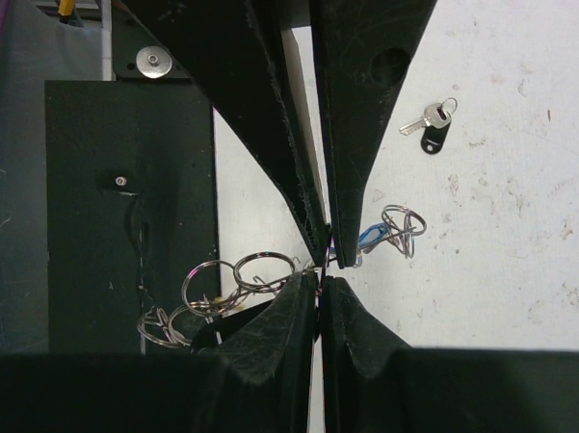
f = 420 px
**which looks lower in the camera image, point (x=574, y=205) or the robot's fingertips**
The robot's fingertips are lower in the camera image.

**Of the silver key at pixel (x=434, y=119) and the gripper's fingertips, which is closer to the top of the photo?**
The silver key at pixel (x=434, y=119) is nearer the top of the photo than the gripper's fingertips.

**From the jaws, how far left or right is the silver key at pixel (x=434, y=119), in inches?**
4.4 inches to the right, more or less.

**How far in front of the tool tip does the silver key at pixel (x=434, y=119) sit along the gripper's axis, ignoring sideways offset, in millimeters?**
About 265 millimeters along the axis.

